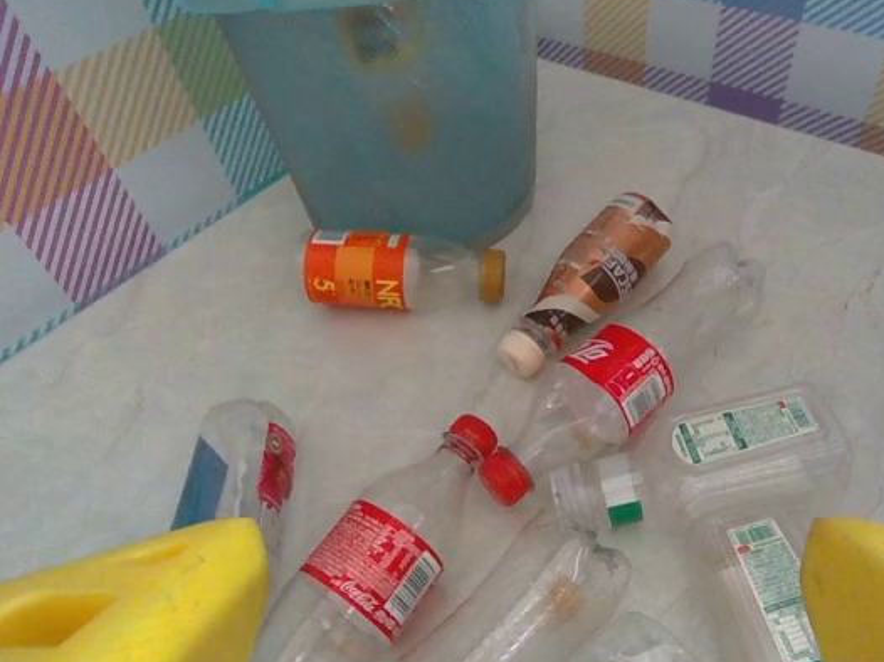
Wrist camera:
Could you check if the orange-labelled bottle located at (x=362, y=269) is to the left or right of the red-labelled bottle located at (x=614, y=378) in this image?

left

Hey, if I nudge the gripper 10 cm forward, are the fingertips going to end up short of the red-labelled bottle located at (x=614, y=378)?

Yes

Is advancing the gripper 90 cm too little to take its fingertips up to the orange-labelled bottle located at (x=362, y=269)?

No

